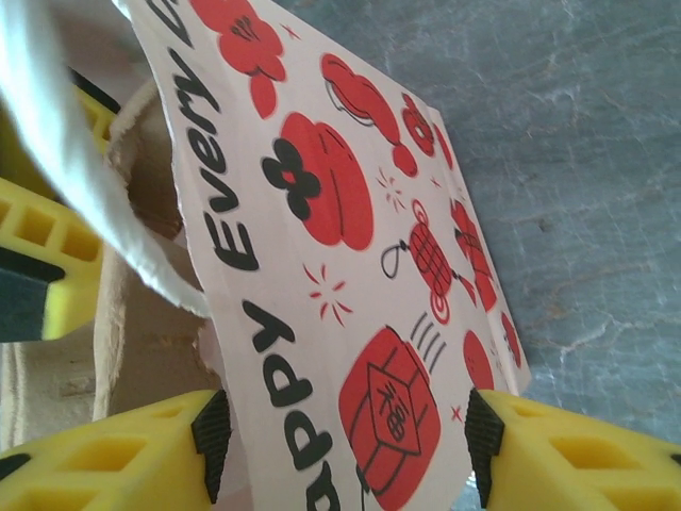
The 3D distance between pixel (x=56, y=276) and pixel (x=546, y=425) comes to 121 millimeters.
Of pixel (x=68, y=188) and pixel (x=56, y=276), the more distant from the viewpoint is pixel (x=56, y=276).
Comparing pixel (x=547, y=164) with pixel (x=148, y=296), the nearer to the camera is pixel (x=148, y=296).
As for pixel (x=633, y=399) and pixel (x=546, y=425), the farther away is pixel (x=633, y=399).
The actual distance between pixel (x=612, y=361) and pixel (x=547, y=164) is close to 147 millimeters.
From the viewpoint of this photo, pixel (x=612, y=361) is 281 millimeters away.
